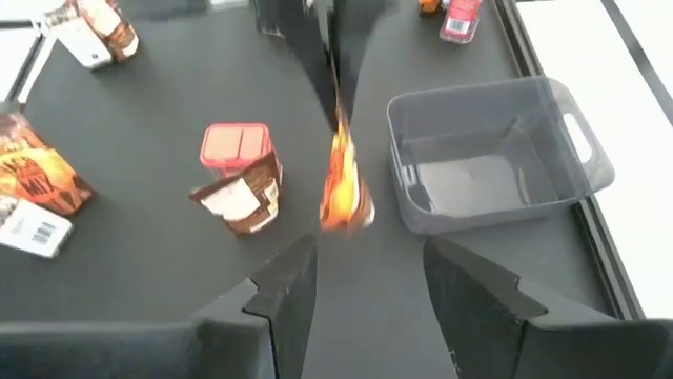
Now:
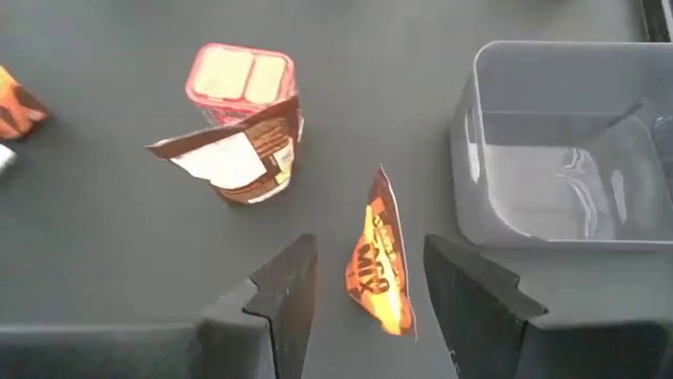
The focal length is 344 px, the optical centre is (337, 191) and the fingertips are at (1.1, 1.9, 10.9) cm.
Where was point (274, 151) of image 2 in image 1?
[264, 188]
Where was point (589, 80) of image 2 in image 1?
[475, 109]
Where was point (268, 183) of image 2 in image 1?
[263, 213]
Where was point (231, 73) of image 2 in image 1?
[229, 142]
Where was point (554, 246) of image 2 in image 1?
[474, 222]
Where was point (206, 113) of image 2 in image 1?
[214, 172]
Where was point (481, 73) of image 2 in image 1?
[394, 118]
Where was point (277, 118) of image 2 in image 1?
[263, 165]
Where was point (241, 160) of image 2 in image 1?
[242, 197]
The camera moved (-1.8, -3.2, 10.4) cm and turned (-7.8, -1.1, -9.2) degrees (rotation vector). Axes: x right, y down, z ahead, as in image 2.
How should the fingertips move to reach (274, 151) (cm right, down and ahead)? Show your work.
In image 1: (264, 188)
Lens distortion: small
Without the rotation = (264, 188) rotated by (7.8, 1.1, 9.2) degrees = (275, 130)
Disparity in y = 130 - 151 = -21 px
Pixels from centre = 130 - 191 = -61 px
Depth = (focal length × move down - pixels from centre × move ahead) / disparity = (344 × (-3.2) - (-61) × 10.4) / (-21) = (-1100.8 - (-634.4)) / (-21) = -466.4 / (-21) = 22.2 cm
Right of the camera = (x - centre x) × depth / focal length = (274 - 337) × 22.2 / 344 = -4.1 cm
Down from the camera = (y - centre y) × depth / focal length = (151 - 191) × 22.2 / 344 = -2.6 cm
From the fingertips = (right, down, depth) - fingertips = (-4.1, -2.6, 22.2) - (1.1, 1.9, 10.9) = (-5.2, -4.5, 11.3) cm
Would closing now pinch that exact spot? no
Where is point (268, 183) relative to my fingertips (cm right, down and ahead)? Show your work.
In image 1: (263, 213)
Lens distortion: small
Without the rotation = (263, 213) rotated by (7.8, 1.1, 9.2) degrees = (271, 155)
Disparity in y = 155 - 183 = -28 px
Pixels from centre = 155 - 191 = -36 px
Depth = (focal length × move down - pixels from centre × move ahead) / disparity = (344 × (-3.2) - (-36) × 10.4) / (-28) = (-1100.8 - (-374.4)) / (-28) = -726.4 / (-28) = 25.9 cm
Right of the camera = (x - centre x) × depth / focal length = (268 - 337) × 25.9 / 344 = -5.2 cm
Down from the camera = (y - centre y) × depth / focal length = (183 - 191) × 25.9 / 344 = -0.6 cm
From the fingertips = (right, down, depth) - fingertips = (-5.2, -0.6, 25.9) - (1.1, 1.9, 10.9) = (-6.3, -2.5, 15.0) cm
Would closing now pinch that exact spot? no
